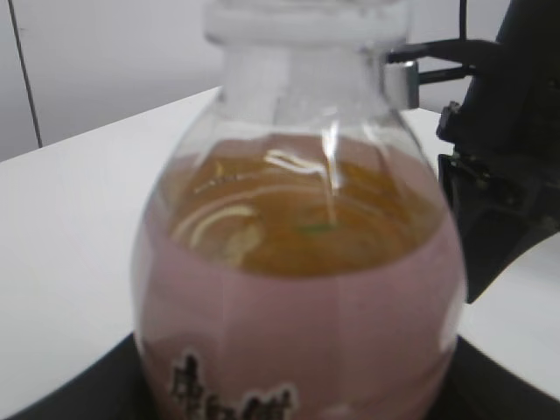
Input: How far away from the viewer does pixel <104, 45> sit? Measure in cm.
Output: 52
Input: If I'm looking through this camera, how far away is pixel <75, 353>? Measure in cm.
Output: 22
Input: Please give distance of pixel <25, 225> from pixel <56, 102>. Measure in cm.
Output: 24
